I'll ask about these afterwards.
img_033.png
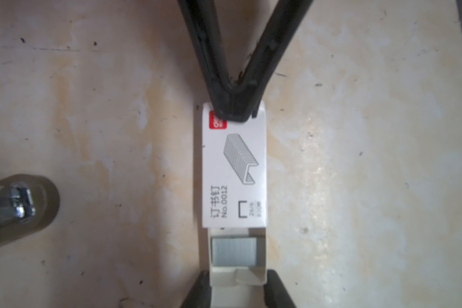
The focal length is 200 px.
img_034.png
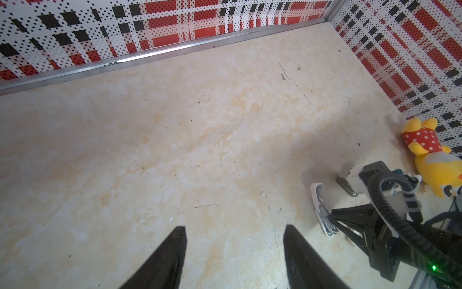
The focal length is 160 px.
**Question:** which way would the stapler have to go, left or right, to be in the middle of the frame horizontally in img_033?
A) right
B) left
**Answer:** A)

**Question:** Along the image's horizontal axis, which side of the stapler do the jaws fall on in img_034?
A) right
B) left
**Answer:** B)

